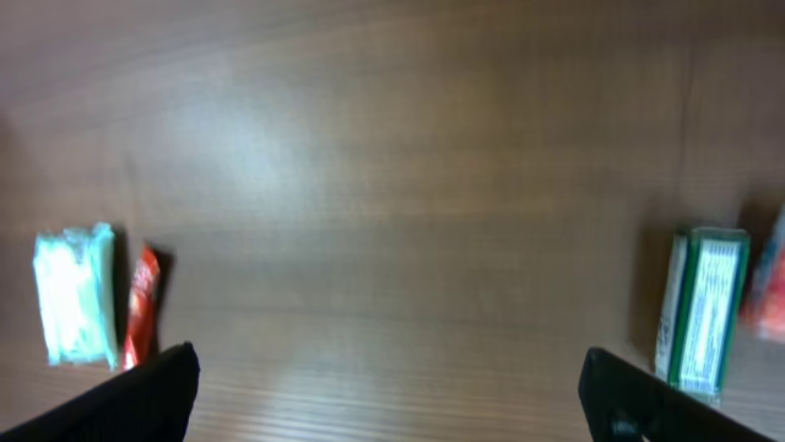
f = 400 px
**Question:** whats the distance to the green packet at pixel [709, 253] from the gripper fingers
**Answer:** 21.3 centimetres

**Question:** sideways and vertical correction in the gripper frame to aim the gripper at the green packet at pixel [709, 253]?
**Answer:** 17.4 centimetres right / 3.5 centimetres down

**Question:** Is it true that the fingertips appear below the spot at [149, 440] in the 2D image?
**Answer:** no

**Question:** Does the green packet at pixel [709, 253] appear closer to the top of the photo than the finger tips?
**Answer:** yes

